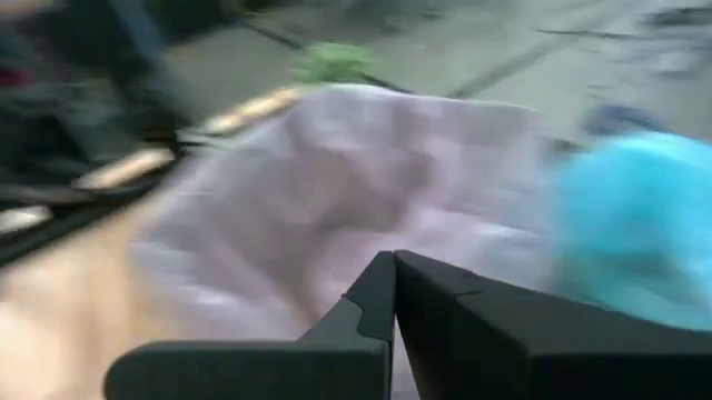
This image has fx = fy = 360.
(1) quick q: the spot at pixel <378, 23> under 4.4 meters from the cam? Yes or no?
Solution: yes
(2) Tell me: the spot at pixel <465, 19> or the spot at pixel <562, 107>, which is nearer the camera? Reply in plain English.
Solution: Of the spot at pixel <465, 19> and the spot at pixel <562, 107>, the shallower in depth is the spot at pixel <562, 107>.
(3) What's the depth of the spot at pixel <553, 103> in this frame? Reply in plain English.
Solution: The spot at pixel <553, 103> has a depth from the camera of 2.00 meters.
